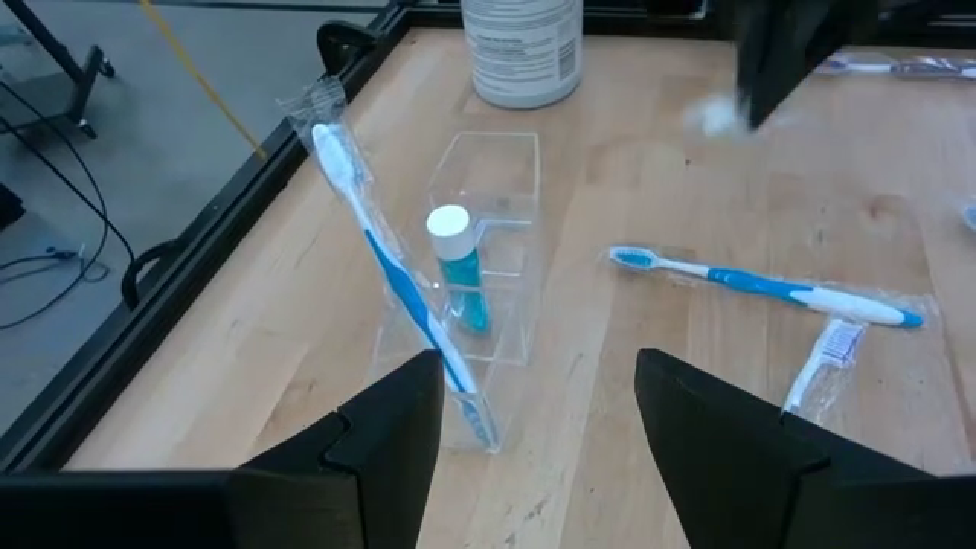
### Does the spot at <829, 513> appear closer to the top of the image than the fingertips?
No.

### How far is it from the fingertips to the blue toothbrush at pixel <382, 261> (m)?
That's about 0.147 m.

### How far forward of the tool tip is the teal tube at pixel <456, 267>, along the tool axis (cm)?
That'd be 15.8 cm.

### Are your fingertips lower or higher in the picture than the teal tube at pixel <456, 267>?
The fingertips are lower in the picture.

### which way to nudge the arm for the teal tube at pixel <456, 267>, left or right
Pretty sure it's left.

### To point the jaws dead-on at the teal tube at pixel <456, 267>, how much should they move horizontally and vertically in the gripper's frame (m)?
You'd move 0.030 m to the left and 0.030 m down.

